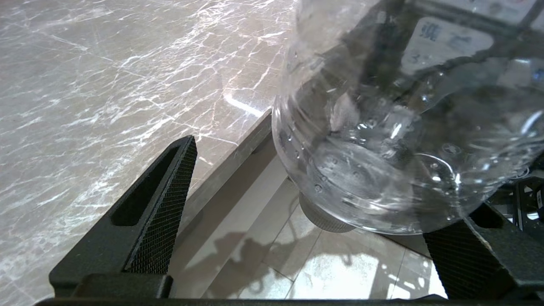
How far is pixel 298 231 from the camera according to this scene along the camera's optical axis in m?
1.147

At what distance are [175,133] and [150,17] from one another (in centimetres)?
34.8

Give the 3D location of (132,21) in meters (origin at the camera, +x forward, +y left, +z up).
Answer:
(0.520, 0.262, 0.257)

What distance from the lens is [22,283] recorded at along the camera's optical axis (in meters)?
0.208

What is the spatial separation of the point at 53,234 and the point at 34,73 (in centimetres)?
28.5

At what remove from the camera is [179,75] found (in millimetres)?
405

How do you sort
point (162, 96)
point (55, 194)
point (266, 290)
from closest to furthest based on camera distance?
point (55, 194)
point (162, 96)
point (266, 290)

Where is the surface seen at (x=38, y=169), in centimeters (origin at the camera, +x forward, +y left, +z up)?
(28.0, 23.6, -1.1)

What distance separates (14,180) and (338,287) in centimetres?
100.6

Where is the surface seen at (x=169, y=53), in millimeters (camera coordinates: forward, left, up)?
(445, 164, 167)

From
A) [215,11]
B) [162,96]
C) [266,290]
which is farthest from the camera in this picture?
[266,290]

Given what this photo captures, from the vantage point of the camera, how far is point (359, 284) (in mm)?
1014

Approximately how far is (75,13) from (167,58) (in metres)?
0.265

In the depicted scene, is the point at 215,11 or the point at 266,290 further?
the point at 266,290

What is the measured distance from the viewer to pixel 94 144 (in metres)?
0.306

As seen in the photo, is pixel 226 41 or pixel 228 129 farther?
pixel 226 41

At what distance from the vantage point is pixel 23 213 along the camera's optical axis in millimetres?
246

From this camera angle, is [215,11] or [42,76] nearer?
[42,76]

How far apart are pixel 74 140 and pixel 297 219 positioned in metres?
0.967

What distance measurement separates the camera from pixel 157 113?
345 mm

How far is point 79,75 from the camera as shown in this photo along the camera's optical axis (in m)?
0.395

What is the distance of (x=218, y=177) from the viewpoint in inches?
11.30

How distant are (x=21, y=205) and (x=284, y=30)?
465 mm
